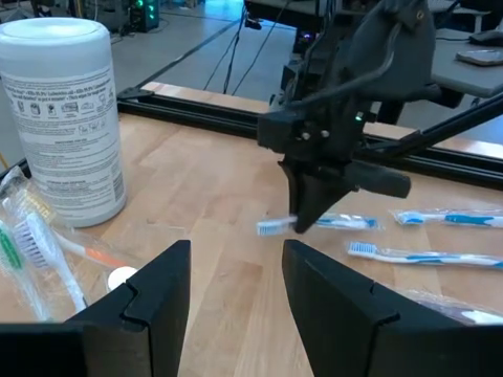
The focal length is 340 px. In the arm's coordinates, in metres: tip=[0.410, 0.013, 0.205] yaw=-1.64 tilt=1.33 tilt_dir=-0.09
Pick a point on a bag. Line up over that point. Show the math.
Bag: at (23, 251)
Going straight down, the gripper lands: below the picture
Gap right in the picture ≈ -0.099 m
Gap up in the picture ≈ 0.046 m
Picture right, in the arm's axes = (cos(yaw), sin(yaw)) = (cos(-1.64), sin(-1.64)) = (-0.069, -0.998)
Picture up, in the arm's axes = (-sin(yaw), cos(yaw)) = (0.998, -0.069)
Move = gap right × picture right + gap up × picture up = -0.099 × (-0.069, -0.998) + 0.046 × (0.998, -0.069) = (0.053, 0.096) m
Goal = tip + move = (0.410, 0.013) + (0.053, 0.096) = (0.463, 0.109) m
Distance to move = √(0.053² + 0.096²) = 0.110 m
Lined up before moving (within 0.02 m)? 0.110 ≥ 0.02, so no
